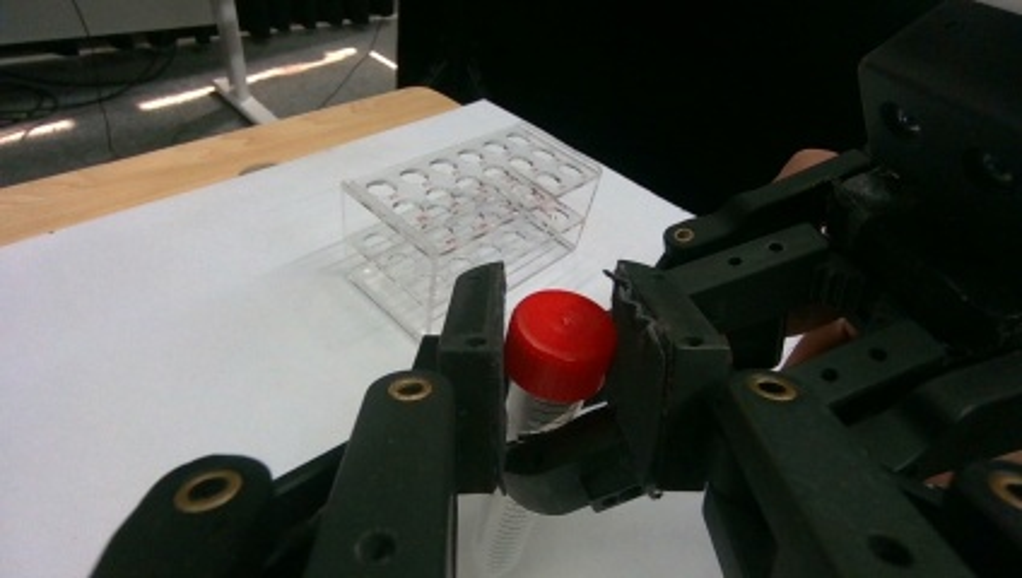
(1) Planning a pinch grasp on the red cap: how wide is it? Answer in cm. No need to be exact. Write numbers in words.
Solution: Two centimetres.
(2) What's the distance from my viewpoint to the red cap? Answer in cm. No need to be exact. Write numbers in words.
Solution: Ten centimetres.
